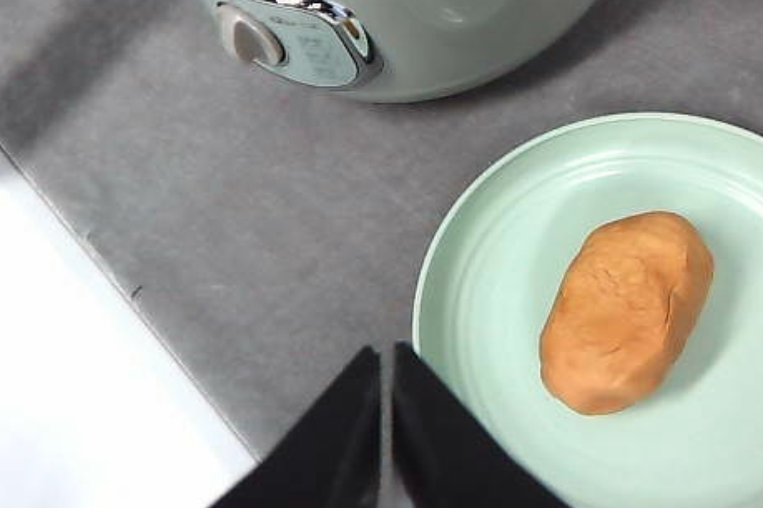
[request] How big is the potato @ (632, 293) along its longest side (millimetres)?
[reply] around 90 mm
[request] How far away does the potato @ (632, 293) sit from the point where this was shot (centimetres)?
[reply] Roughly 30.1 cm from the viewpoint.
